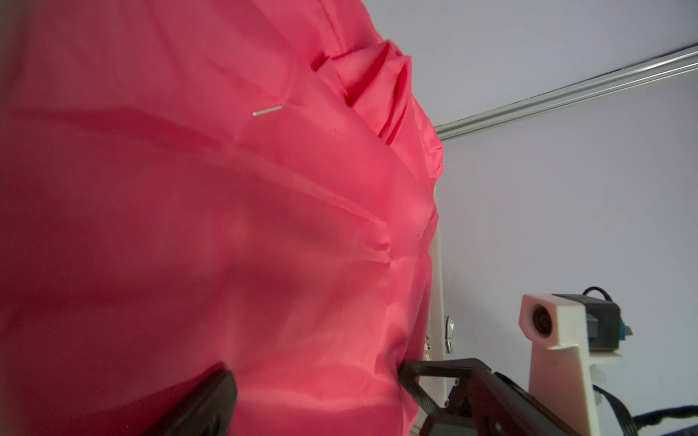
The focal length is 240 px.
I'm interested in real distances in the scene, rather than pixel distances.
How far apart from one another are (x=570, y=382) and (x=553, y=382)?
0.041ft

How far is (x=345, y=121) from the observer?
127 mm

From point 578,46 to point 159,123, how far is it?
0.62m

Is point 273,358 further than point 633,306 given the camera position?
No

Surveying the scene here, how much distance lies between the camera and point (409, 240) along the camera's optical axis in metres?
0.20

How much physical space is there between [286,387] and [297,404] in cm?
1.1

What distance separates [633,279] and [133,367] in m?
0.74

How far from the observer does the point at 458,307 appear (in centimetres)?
62.9

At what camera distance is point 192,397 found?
76 mm

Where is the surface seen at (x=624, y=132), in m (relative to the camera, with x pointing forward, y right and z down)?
(0.487, 0.550, -0.188)

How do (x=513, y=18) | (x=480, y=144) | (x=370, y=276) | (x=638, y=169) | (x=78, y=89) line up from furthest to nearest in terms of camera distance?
(x=480, y=144)
(x=638, y=169)
(x=513, y=18)
(x=370, y=276)
(x=78, y=89)

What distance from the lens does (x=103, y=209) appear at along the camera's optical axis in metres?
0.07

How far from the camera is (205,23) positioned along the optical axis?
7.7 centimetres

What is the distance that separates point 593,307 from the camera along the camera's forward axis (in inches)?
6.04

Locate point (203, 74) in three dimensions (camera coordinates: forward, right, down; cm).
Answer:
(7.9, -4.7, -4.8)

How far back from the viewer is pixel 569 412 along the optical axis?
148 millimetres

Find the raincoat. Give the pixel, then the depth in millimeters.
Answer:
[227,206], 92 millimeters

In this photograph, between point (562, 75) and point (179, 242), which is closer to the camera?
point (179, 242)
